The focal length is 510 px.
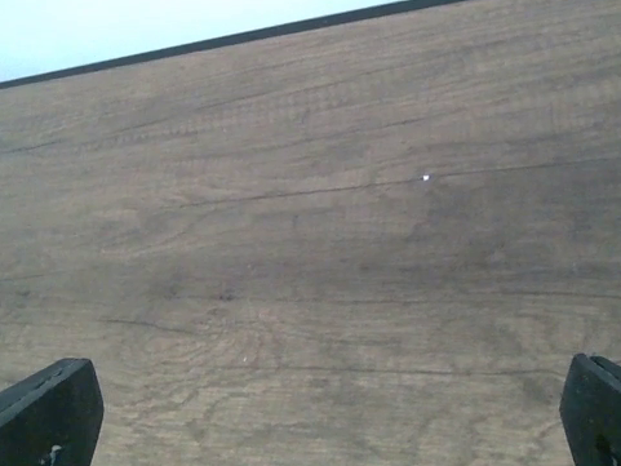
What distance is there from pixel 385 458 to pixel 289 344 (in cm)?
8.2

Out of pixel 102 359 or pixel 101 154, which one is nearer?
pixel 102 359

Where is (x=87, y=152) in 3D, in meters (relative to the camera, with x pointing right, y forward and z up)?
(-0.196, 0.443, 0.071)

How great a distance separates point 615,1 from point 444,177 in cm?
18.8

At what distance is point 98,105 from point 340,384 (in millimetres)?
352

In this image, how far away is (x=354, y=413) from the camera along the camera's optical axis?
0.271m

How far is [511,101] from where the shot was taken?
0.333m

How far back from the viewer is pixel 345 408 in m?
0.274

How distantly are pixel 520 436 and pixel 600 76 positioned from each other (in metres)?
0.234

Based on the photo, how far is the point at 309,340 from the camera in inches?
11.76

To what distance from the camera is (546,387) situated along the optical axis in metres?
0.249

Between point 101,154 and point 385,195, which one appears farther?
point 101,154

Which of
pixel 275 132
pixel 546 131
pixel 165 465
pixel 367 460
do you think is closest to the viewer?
pixel 367 460

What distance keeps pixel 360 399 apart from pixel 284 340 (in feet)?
0.189

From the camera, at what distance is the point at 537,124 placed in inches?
12.56

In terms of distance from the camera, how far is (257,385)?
295mm

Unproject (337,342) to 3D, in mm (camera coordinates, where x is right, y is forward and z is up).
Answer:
(16, 293, -63)

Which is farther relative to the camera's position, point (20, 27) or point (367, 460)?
point (20, 27)

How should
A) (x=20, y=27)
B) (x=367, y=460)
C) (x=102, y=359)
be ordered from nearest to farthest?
(x=367, y=460)
(x=102, y=359)
(x=20, y=27)

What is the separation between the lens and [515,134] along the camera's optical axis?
32.0 centimetres

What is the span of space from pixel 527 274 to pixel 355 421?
0.403ft

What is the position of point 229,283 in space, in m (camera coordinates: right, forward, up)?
(-0.053, 0.333, -0.033)

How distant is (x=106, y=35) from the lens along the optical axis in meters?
0.497
